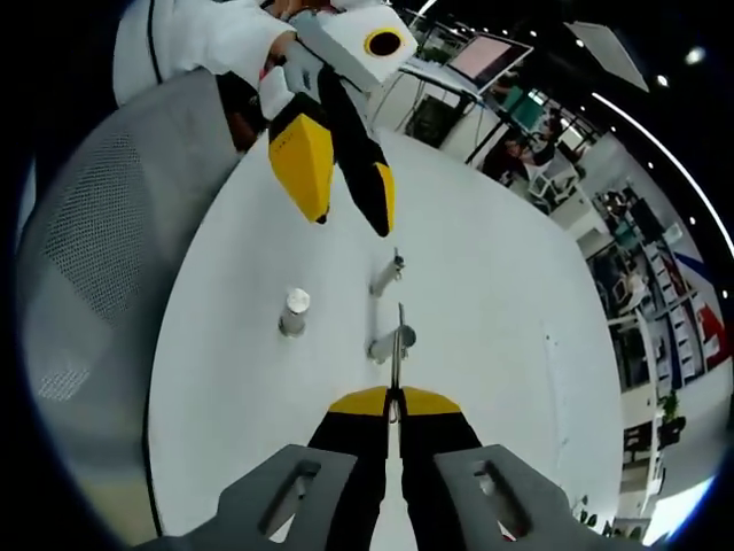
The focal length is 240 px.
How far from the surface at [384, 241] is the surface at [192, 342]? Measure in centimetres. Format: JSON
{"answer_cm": 26}
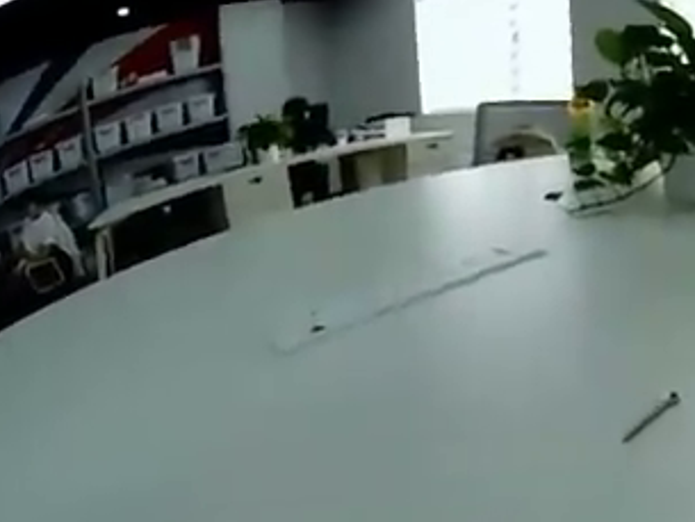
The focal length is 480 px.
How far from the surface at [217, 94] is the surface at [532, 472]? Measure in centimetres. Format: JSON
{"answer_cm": 546}
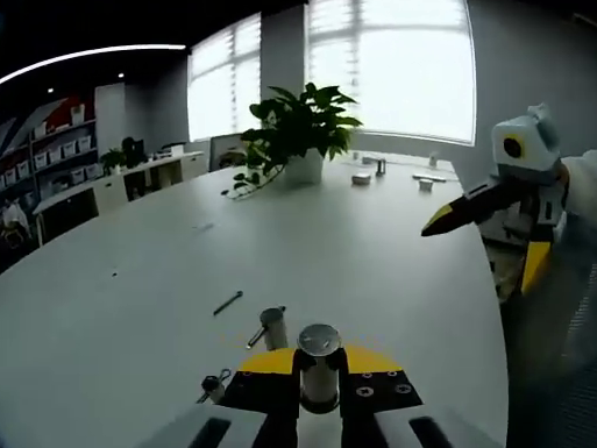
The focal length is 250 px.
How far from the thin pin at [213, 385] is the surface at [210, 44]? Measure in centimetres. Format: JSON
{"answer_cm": 450}
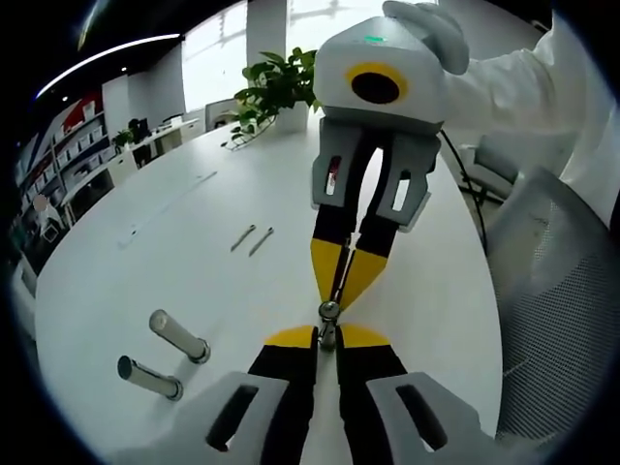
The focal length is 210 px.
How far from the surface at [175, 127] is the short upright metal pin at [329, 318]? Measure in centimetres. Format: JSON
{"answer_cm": 338}
